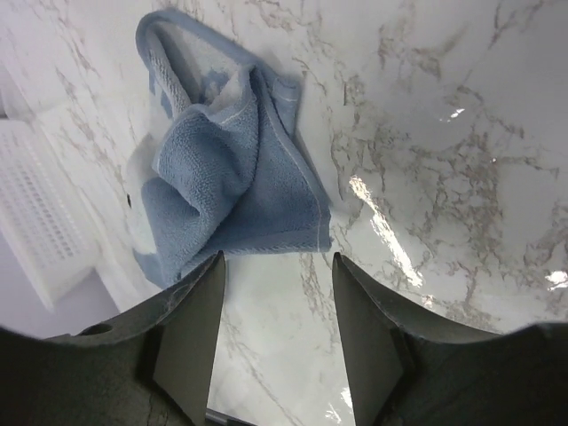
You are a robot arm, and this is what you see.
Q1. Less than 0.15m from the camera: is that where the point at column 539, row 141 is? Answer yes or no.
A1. yes

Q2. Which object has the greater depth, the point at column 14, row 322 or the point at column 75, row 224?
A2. point at column 14, row 322

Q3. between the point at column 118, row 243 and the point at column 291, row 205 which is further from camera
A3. point at column 118, row 243

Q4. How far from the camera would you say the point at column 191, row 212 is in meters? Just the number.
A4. 0.184

